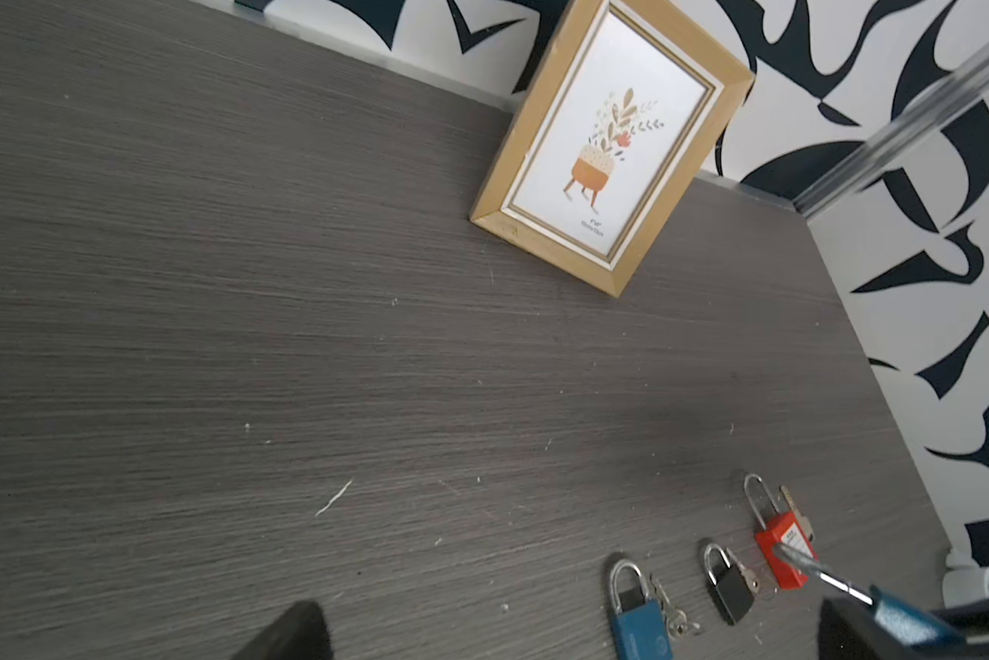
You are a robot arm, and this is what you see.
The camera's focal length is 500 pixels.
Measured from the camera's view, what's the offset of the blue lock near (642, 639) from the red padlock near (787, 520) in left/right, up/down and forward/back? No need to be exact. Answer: Left: 14cm, down: 3cm, back: 11cm.
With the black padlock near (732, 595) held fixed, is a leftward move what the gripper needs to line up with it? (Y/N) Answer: N.
